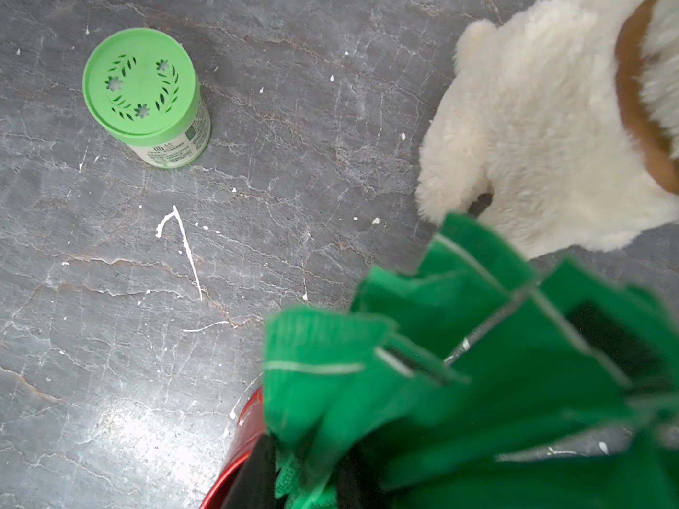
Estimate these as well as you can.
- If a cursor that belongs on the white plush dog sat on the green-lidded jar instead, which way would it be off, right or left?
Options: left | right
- left
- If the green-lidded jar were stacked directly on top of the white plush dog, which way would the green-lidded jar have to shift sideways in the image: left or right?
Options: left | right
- right
